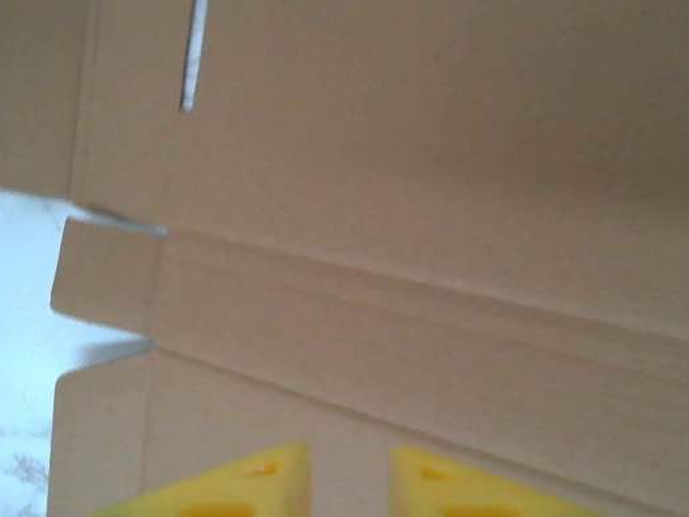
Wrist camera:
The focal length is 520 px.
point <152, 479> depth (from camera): 23.4 centimeters
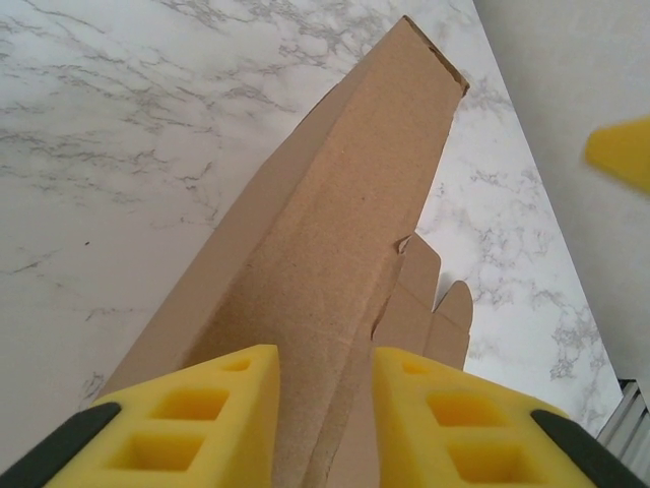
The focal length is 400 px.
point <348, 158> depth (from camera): 13.9 centimeters
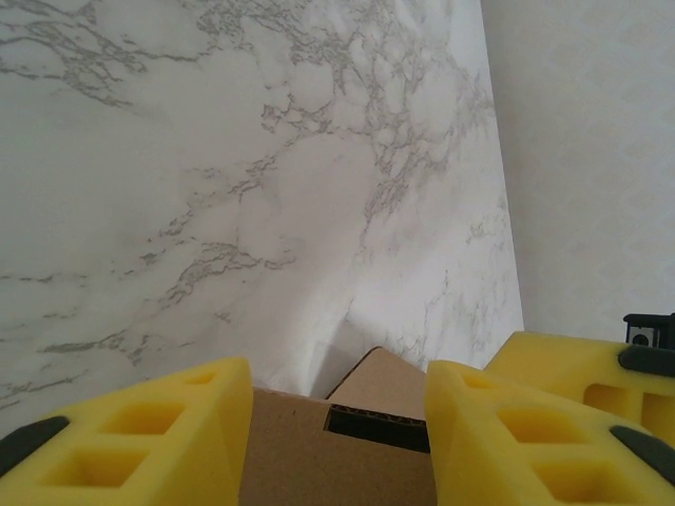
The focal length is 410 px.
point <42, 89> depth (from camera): 10.6 centimeters
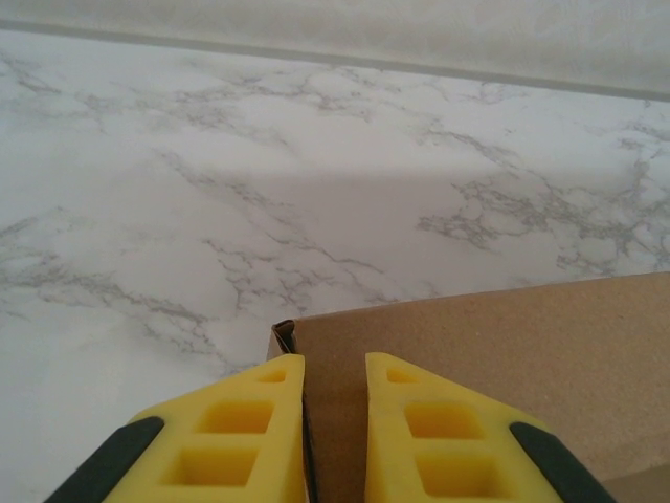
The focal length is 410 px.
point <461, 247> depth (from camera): 30.9 centimeters
